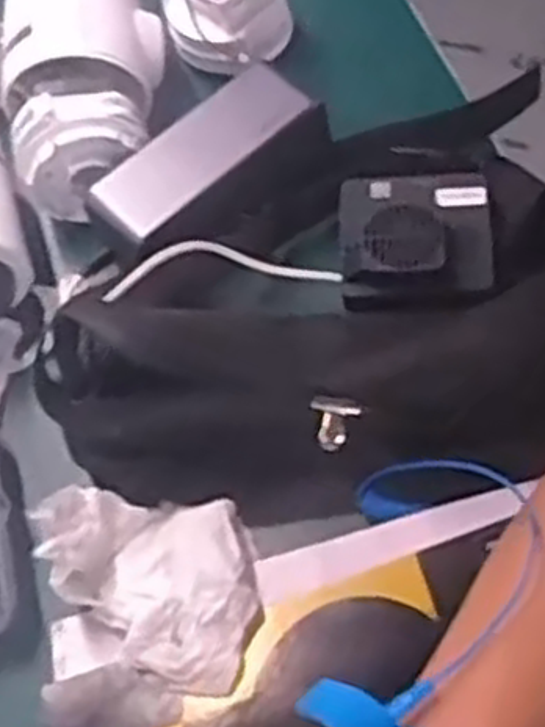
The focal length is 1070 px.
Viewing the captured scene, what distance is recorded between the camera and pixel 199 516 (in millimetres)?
502

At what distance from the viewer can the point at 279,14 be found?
0.645 m

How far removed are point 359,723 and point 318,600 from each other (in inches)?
3.61

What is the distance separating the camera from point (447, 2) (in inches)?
66.84

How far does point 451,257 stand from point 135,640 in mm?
228

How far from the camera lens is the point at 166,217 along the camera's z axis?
0.542 metres

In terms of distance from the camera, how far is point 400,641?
48.4 centimetres

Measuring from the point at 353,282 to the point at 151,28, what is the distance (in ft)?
0.686

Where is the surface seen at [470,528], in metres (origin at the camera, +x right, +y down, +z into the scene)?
(0.091, 0.074, 0.492)

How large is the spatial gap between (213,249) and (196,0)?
0.168 m

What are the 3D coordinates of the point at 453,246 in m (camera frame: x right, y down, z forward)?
(0.091, -0.059, 0.530)

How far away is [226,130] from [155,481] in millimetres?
183

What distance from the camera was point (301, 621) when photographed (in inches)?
19.38

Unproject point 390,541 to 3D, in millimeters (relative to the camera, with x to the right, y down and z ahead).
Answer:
(55, 80, 499)

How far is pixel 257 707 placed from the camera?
1.590 feet

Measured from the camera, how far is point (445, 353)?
0.497m

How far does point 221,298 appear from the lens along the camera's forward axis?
580mm

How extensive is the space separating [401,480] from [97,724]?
168mm
